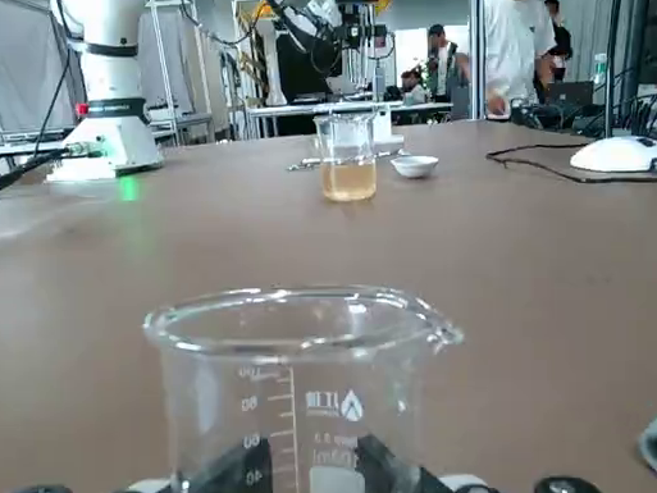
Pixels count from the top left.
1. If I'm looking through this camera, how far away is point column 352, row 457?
4.5 in
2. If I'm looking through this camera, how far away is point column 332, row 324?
6.6 in
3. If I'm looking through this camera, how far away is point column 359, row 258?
15.9 in
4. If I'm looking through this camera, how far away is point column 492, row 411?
7.8 in
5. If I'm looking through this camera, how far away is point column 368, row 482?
4.5 in
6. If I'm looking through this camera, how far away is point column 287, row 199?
26.4 in
